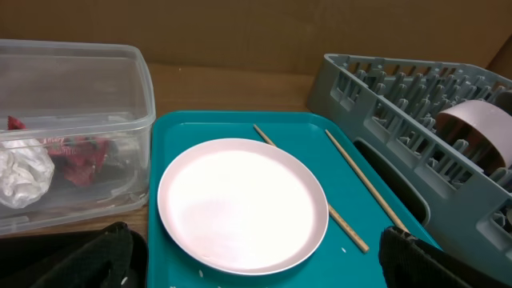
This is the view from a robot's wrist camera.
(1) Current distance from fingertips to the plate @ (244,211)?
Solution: 19.5 centimeters.
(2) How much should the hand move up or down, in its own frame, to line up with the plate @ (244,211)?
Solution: Down 12.0 centimeters.
